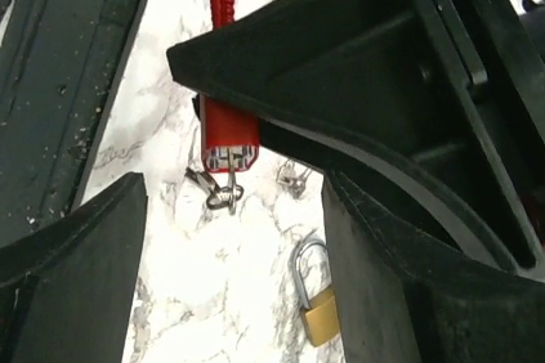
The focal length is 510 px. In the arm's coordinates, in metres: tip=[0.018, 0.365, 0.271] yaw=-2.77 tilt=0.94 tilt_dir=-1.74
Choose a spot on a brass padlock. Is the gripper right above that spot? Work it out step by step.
Brass padlock: at (318, 312)
Going straight down, the gripper lands at: (35, 115)
Error right in the image ~ 0.258 m
Error up in the image ~ -0.220 m
Image right, in the arm's axes = (cos(yaw), sin(yaw)) = (cos(-2.77), sin(-2.77)) = (-0.932, -0.363)
Image up, in the arm's axes = (-sin(yaw), cos(yaw)) = (0.363, -0.932)
Move = error right * image right + error up * image up = 0.258 * (-0.932, -0.363) + (-0.220) * (0.363, -0.932) = (-0.320, 0.111) m
New position = tip + move = (0.018, 0.365) + (-0.320, 0.111) = (-0.302, 0.476) m
Distance to move = sqrt((-0.320)**2 + 0.111**2) = 0.339 m
Lined up (within 0.02 m)? 0.339 >= 0.02, so no
